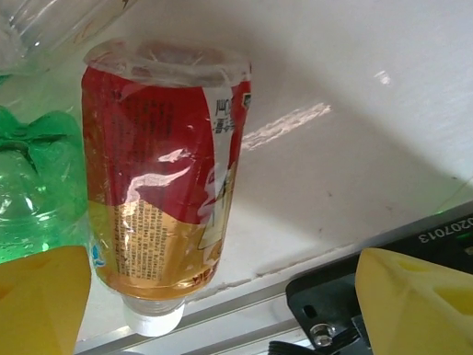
To line the hand up with the red bottle at (162, 182), how far left or right, and how far up or down?
To center the red bottle at (162, 182) on the tool axis, the gripper moves 2.0 cm to the left and 0.6 cm up.
How far the fingers are from the green bottle at (5, 168)?
Distance from the claw tips to the green bottle at (5, 168) is estimated at 9.0 cm.
Given the gripper's current pointing direction, how far ahead of the fingertips is the red bottle at (162, 182)?
In the gripper's forward direction, the gap from the tips to the red bottle at (162, 182) measures 2.8 cm.
